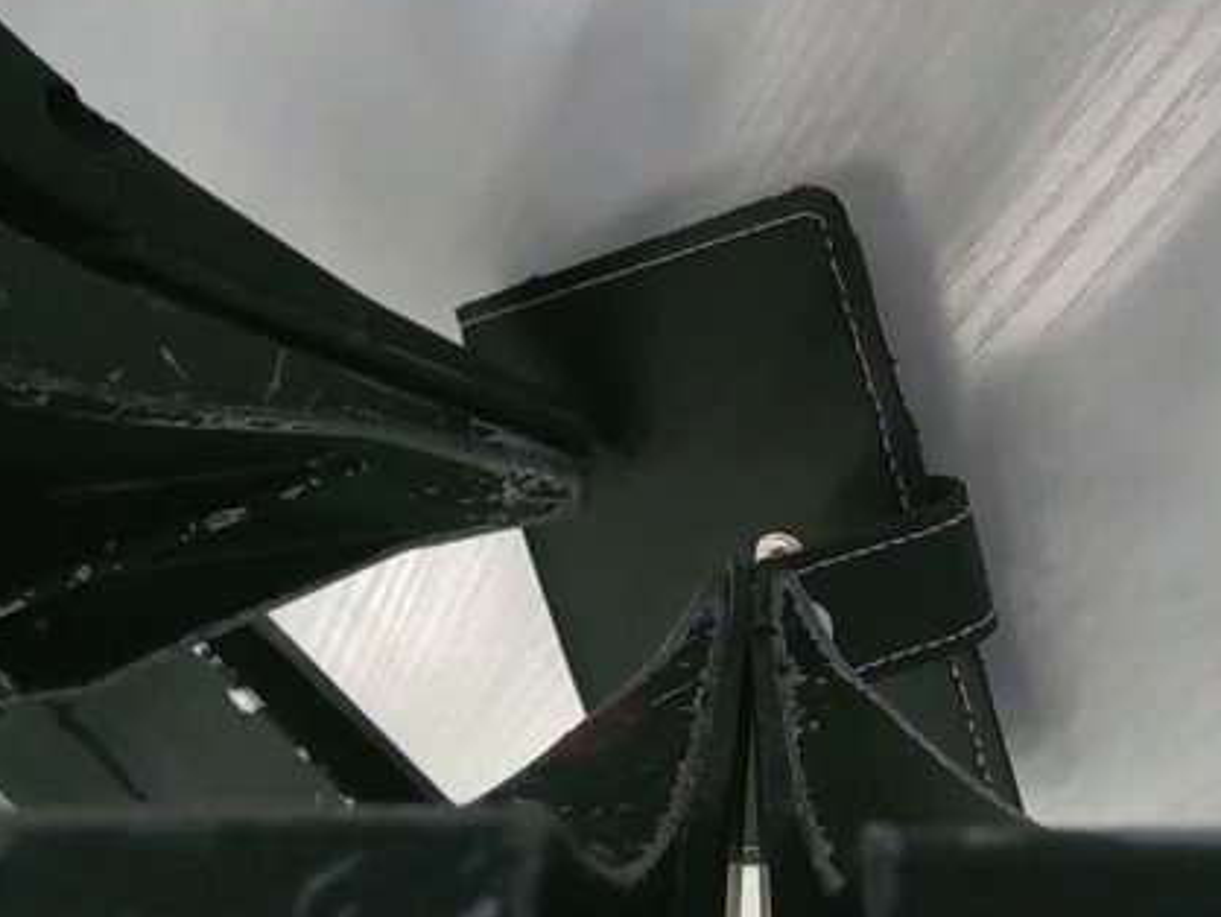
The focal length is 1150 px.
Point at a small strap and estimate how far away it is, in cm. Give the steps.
Location: (904, 588)
Endpoints: (875, 529), (943, 652)
Size in the image = sqrt((943 - 875)^2 + (652 - 529)^2) = 141 px
Physical size ≈ 2.1 cm
Depth = focal length * physical size / size in the image = 1150 * 2.1 / 141 = 17.1 cm
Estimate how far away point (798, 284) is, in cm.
16.2
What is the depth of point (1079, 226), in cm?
15.7
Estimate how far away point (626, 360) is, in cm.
17.7
